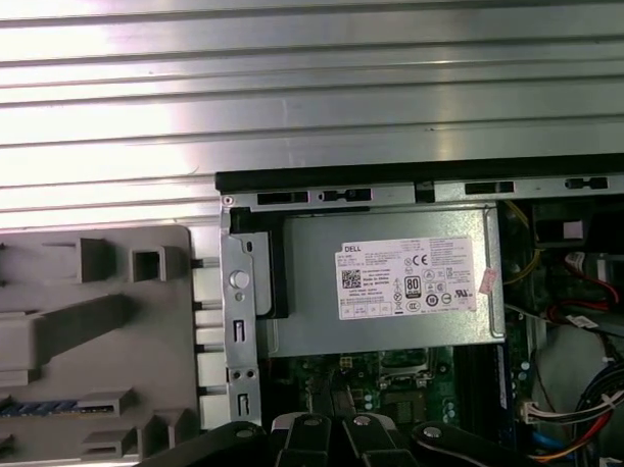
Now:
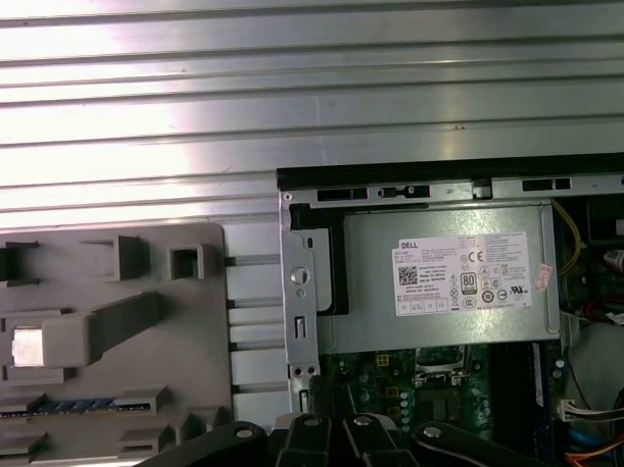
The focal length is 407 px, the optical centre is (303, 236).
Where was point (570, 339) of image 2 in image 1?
[536, 341]
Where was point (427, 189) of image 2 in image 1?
[368, 192]
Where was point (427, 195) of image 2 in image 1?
[368, 198]
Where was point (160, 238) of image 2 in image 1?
[126, 240]
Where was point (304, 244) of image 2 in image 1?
[244, 248]
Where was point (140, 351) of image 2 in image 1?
[106, 353]
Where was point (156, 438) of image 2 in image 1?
[119, 441]
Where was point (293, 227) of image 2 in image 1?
[232, 231]
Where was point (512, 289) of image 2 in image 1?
[456, 292]
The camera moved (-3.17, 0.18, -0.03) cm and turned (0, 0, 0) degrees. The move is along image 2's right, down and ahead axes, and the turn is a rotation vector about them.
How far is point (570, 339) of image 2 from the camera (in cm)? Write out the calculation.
In image 1: (536, 341)
Lens distortion: small
With the camera's turn undone = (536, 341) rotated by (0, 0, 0) degrees = (536, 341)
Shift in x = 536 - 570 = -34 px
Pixels from centre = 536 - 303 = 233 px
Depth = (focal length * move right - pixels from centre * move ahead) / shift = (407 * (-3.17) - 233 * (-0.03)) / (-34) = (-1290.19 - (-6.99)) / (-34) = -1283.2 / (-34) = 37.7 cm
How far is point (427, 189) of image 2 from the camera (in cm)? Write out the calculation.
In image 1: (368, 192)
Lens distortion: small
With the camera's turn undone = (368, 192) rotated by (0, 0, 0) degrees = (368, 192)
Shift in x = 368 - 427 = -59 px
Pixels from centre = 368 - 303 = 65 px
Depth = (focal length * move right - pixels from centre * move ahead) / shift = (407 * (-3.17) - 65 * (-0.03)) / (-59) = (-1290.19 - (-1.95)) / (-59) = -1288.24 / (-59) = 21.8 cm
